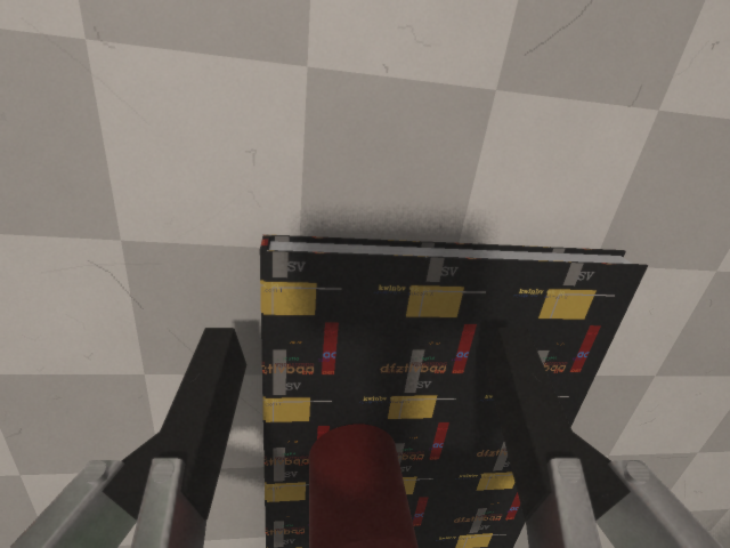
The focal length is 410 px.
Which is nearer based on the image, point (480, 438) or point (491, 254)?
point (491, 254)

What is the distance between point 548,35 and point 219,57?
0.303ft

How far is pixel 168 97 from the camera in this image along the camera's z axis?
0.374ft

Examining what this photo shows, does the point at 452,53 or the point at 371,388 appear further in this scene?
the point at 371,388

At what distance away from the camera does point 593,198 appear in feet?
0.477

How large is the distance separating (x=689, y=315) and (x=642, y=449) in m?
0.088

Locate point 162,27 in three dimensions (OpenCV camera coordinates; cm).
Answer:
(-5.2, -6.3, 10.6)

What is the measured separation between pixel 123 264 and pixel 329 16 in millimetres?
99

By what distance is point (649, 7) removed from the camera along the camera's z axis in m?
0.118

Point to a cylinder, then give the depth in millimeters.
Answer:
(357, 491), 141 millimeters

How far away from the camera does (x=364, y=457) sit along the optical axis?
0.502 feet

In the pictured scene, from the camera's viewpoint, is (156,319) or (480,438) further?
(480,438)

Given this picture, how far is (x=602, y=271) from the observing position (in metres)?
0.145

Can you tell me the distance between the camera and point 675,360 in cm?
19.1

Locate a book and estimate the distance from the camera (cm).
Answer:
(422, 364), 15.6 cm

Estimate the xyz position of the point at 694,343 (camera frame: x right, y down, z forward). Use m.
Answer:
(0.149, 0.031, 0.187)

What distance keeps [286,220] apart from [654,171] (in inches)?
5.02

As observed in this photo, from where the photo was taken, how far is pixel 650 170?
14.3 centimetres

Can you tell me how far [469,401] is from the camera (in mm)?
169
